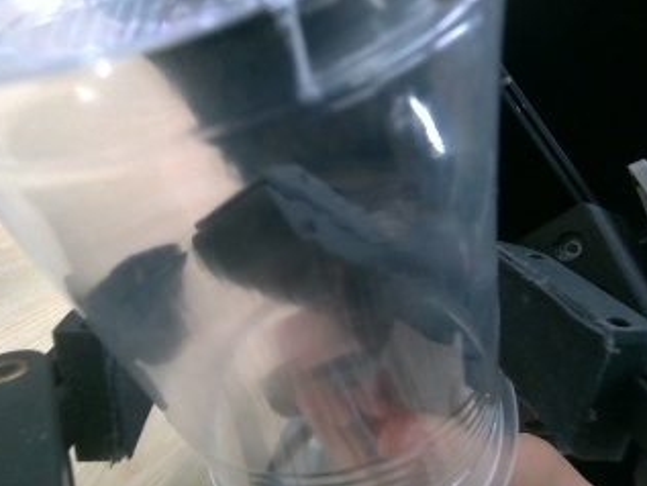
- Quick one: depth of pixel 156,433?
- 0.23 metres
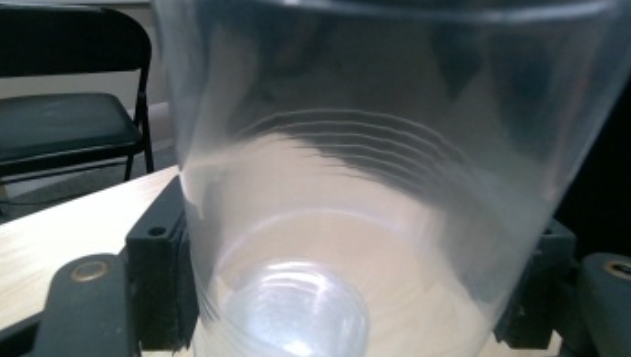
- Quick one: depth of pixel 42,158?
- 0.94 metres
